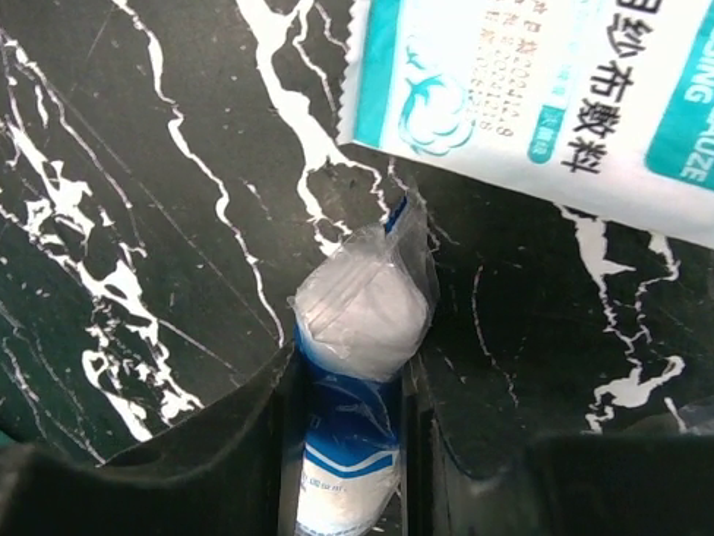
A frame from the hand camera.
1. What's the distance to the point at x=451, y=318 from the camera position? Tell me briefly.
5.8 in or so.
2. quick q: the black marbled table at x=65, y=147 farther from cam than the blue-and-white wrapped bandage roll at x=356, y=352?
Yes
3. Please give distance of the blue-and-white wrapped bandage roll at x=356, y=352 from the black marbled table at x=65, y=147. Tell me briefly.
About 4.7 in.
4. Tell me if the point at x=662, y=134 is beyond 7 in from the camera.
No
5. Which one's nearer, the point at x=446, y=57 or the point at x=88, y=232? Tell me briefly.
The point at x=446, y=57 is the nearer one.
6. How much distance separates the camera from the point at x=227, y=463? Tell me briefly.
2.7 in, roughly.
7. What depth does the camera see the point at x=9, y=32 at? Tell me briefly.
That's 6.6 in.
